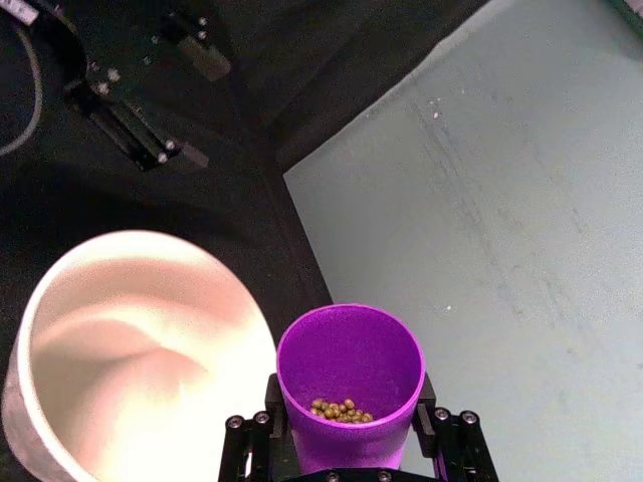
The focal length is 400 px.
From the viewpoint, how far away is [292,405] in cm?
13.0

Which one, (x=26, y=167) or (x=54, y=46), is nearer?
(x=54, y=46)

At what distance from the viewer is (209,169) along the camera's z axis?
0.418 m

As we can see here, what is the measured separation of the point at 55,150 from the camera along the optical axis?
0.289 meters

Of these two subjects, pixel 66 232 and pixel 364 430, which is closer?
pixel 364 430

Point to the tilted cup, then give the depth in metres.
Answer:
(351, 355), 0.164 metres

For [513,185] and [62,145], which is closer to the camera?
[62,145]

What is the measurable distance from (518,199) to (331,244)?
36.5 centimetres

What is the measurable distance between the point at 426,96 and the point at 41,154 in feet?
2.120

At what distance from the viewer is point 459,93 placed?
710 millimetres

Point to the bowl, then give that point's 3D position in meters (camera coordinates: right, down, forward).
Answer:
(122, 346), at (-0.119, 0.063, 0.236)

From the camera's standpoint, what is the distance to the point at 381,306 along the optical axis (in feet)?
2.501

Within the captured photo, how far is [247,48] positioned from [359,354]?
703mm

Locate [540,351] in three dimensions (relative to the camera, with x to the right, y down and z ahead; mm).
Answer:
(342, 172, 612)

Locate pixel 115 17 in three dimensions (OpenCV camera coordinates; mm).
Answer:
(-107, -117, 204)

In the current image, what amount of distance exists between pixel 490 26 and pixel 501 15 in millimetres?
23

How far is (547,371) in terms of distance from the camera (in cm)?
60.6

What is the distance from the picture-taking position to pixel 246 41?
71.3 cm

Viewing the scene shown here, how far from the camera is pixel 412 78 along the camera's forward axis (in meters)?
0.760
